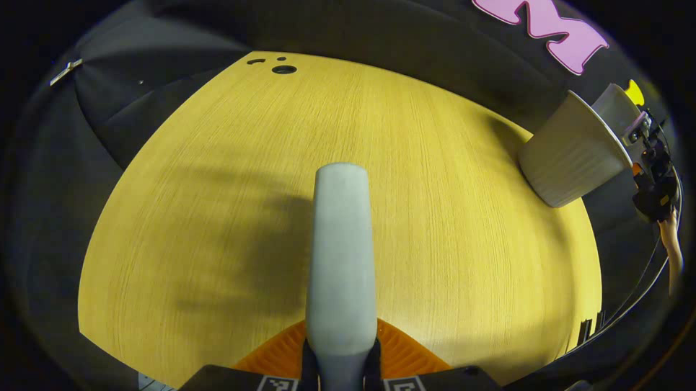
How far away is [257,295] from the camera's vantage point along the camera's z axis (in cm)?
18.3

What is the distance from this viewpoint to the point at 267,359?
78 millimetres

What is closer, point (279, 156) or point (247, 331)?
point (247, 331)

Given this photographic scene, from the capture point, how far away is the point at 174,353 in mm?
121

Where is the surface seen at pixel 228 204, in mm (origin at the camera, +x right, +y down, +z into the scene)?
(-130, 9, 229)

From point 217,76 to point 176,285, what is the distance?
47.4 cm

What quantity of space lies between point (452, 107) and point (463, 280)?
1.474 ft

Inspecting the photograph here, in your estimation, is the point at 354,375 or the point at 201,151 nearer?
the point at 354,375

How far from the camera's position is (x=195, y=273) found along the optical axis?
178 millimetres

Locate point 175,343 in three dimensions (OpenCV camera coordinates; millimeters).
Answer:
(-166, 157, 128)

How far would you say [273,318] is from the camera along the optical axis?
0.173 meters

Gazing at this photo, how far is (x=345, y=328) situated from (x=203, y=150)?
29.7 cm

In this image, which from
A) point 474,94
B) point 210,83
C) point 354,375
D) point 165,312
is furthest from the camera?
point 474,94

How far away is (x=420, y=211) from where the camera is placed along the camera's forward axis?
279 mm

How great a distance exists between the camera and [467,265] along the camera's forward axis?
24.7 centimetres

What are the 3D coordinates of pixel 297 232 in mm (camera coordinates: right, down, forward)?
(-52, 42, 229)

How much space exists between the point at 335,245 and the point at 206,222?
0.171 m

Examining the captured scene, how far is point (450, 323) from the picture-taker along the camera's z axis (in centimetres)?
20.0

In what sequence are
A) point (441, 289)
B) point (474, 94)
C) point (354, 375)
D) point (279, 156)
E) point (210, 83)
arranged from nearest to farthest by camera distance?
point (354, 375) < point (441, 289) < point (279, 156) < point (210, 83) < point (474, 94)

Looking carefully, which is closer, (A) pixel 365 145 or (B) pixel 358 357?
(B) pixel 358 357

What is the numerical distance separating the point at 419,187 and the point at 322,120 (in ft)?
0.612

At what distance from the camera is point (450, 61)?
0.436 metres

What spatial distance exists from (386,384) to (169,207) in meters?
0.275
